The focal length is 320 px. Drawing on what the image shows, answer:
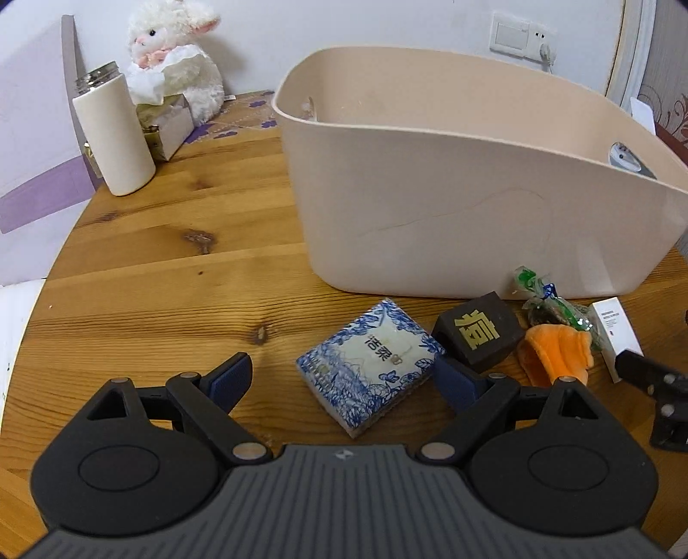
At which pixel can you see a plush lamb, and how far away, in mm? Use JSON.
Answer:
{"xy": [176, 73], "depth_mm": 331}

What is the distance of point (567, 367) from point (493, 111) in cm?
25.7

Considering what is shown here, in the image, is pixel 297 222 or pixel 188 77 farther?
pixel 188 77

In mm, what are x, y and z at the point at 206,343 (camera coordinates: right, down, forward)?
(-86, 40, 185)

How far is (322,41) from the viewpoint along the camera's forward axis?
1.464 ft

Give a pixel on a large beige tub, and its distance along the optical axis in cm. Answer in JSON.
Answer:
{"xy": [430, 223], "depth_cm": 14.0}

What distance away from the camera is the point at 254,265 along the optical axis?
22.5 centimetres

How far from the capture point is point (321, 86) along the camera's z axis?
0.769 ft

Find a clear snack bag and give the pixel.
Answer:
(546, 301)

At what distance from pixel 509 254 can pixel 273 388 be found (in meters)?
0.146

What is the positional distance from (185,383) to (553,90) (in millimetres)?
374

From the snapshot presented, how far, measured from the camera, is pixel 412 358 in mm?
152

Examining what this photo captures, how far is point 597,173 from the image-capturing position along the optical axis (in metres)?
0.100

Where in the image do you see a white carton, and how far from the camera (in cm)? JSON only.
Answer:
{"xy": [615, 331], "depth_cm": 16.1}

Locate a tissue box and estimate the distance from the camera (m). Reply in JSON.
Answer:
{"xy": [168, 125], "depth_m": 0.329}

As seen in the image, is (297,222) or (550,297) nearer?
(550,297)

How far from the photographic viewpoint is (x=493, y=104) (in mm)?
259

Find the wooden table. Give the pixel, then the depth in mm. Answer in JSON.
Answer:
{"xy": [172, 266], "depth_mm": 228}

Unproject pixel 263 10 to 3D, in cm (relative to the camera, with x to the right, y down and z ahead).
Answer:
(-13.4, -45.1, 38.1)

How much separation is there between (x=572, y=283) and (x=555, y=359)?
7.5cm

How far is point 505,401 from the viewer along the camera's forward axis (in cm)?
7.8

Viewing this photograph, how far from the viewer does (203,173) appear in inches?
12.41
